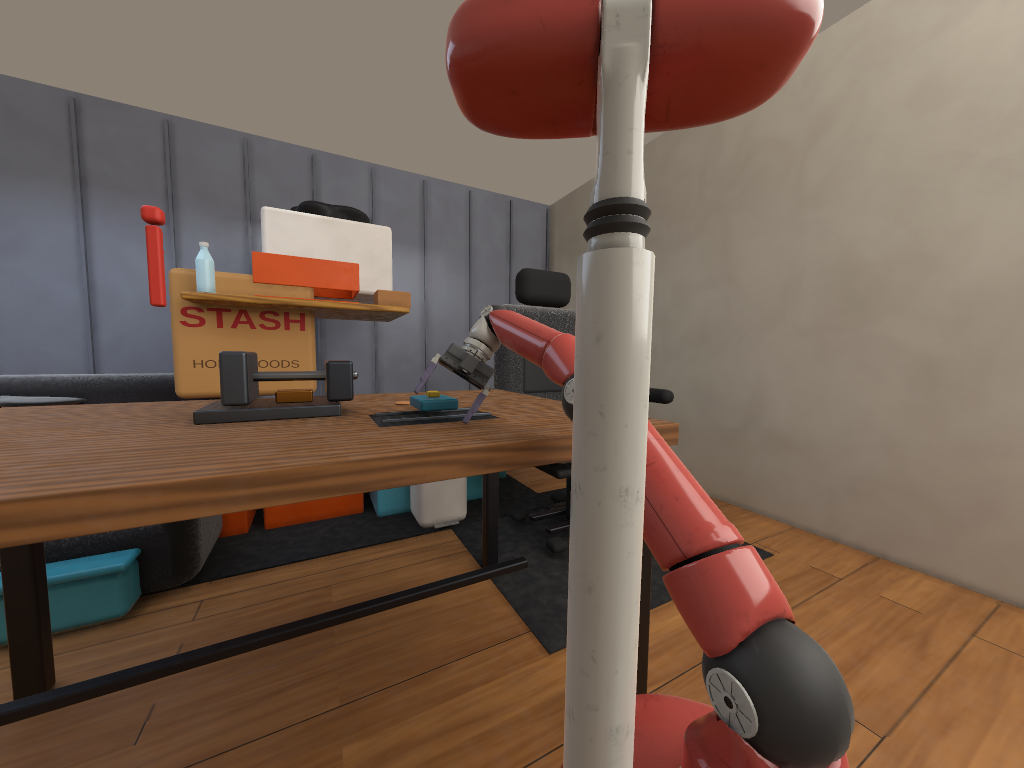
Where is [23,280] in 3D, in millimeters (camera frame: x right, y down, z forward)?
(-3124, -662, 2358)

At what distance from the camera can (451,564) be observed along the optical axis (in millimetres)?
1684

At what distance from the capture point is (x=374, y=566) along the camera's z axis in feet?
5.46

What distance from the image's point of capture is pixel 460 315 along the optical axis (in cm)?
374.2

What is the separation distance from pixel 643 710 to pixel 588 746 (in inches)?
13.49

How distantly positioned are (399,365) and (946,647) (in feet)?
11.62

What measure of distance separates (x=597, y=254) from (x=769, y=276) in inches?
97.85

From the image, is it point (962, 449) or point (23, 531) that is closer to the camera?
point (23, 531)

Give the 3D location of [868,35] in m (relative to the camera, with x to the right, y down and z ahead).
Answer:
(1.702, -1.664, 1.760)

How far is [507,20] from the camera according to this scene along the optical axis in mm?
244

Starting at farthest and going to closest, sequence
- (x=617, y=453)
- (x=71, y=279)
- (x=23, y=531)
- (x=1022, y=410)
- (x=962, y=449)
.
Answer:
(x=71, y=279)
(x=962, y=449)
(x=1022, y=410)
(x=23, y=531)
(x=617, y=453)

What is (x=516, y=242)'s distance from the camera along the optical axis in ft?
13.06

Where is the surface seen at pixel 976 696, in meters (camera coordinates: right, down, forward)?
(1.316, 0.885, 1.045)

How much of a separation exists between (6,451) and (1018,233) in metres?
2.89

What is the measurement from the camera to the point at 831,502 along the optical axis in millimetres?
1936

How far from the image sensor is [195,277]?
1686mm

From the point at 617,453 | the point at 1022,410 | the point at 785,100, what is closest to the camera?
the point at 617,453

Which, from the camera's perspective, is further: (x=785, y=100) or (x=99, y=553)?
(x=785, y=100)

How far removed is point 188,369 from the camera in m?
1.70

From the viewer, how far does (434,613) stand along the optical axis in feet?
4.47

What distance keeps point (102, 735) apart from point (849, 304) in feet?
10.29

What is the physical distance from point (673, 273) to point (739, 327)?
0.67 meters
